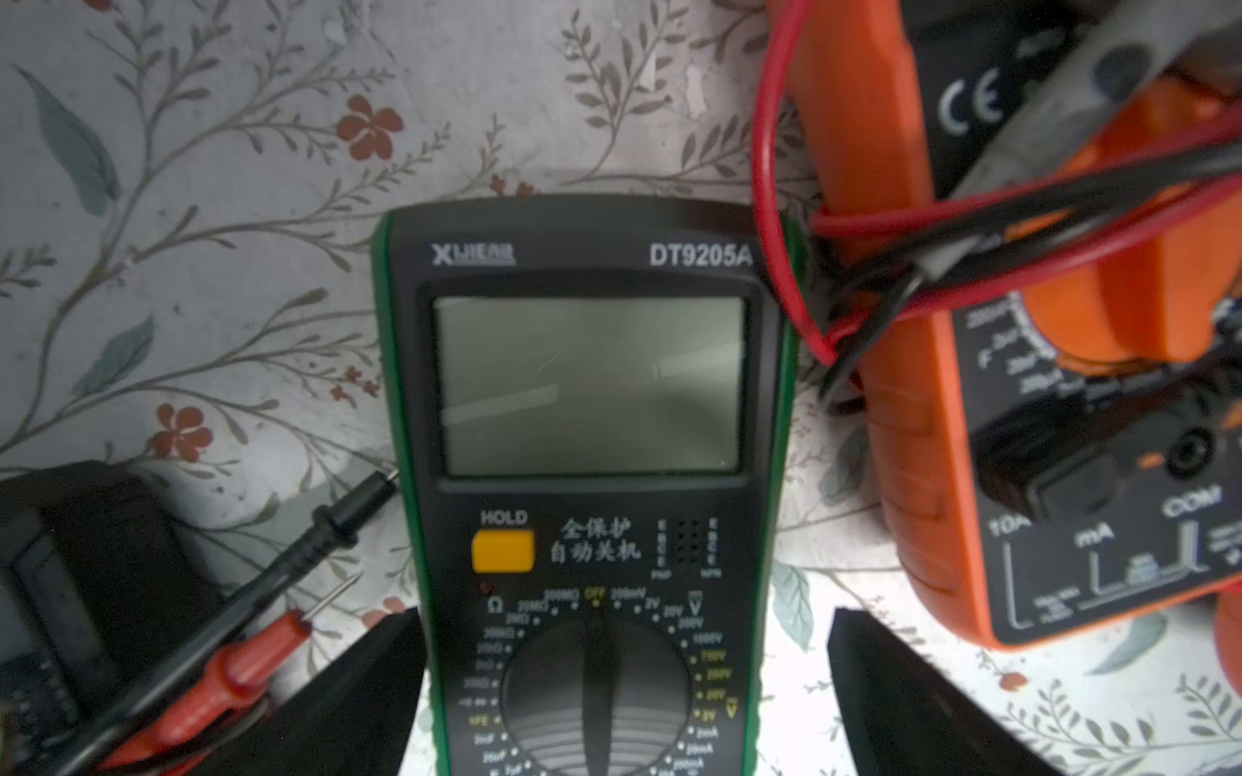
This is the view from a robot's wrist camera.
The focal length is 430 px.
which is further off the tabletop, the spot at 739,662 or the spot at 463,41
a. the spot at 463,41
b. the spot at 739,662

b

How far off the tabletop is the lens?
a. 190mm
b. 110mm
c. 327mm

b

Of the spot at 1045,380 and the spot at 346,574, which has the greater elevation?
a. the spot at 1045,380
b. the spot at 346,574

a

